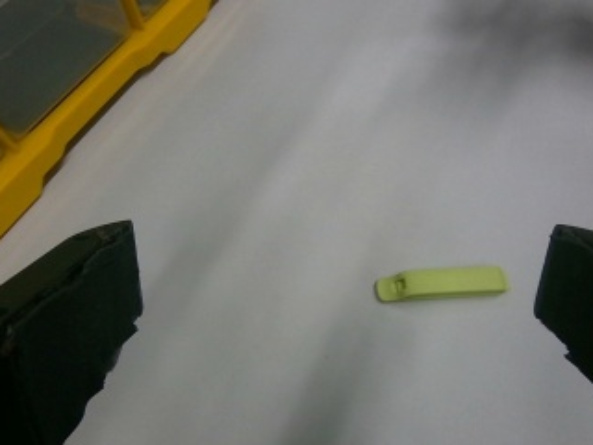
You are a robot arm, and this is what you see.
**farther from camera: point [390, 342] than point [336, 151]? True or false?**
false

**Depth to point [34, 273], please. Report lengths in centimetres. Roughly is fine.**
approximately 7 cm

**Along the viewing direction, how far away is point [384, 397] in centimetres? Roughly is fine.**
approximately 19 cm

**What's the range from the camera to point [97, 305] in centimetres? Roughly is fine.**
approximately 7 cm

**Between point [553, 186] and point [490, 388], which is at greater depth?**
point [553, 186]

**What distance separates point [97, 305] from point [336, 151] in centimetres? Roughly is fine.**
approximately 21 cm

